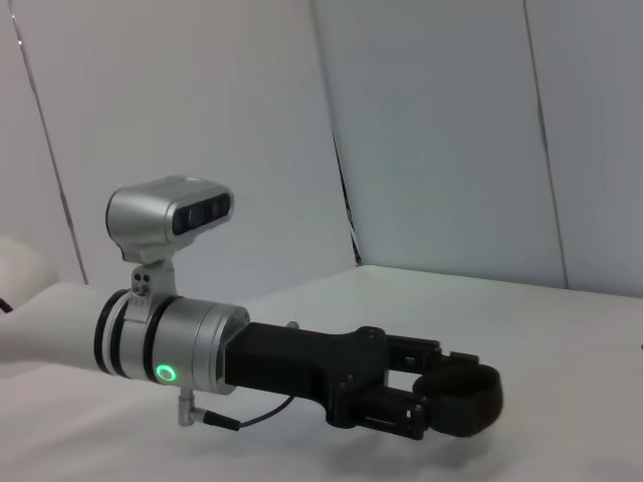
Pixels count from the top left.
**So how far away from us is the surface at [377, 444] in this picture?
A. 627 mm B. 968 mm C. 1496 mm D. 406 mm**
D

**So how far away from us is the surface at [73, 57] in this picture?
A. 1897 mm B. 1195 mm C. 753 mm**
C

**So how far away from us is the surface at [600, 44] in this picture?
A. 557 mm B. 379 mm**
A

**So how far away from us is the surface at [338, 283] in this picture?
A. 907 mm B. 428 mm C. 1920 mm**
A

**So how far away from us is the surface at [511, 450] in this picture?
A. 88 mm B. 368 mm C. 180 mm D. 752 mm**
B

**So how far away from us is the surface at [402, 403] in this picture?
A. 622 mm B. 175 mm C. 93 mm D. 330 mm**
D

